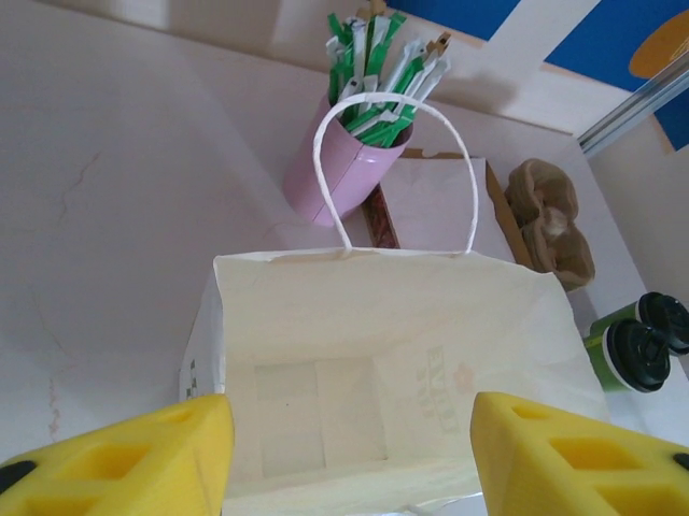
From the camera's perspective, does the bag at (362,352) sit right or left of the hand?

right

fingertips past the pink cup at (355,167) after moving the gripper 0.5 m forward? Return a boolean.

true

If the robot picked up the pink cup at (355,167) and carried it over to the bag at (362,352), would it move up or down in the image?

down

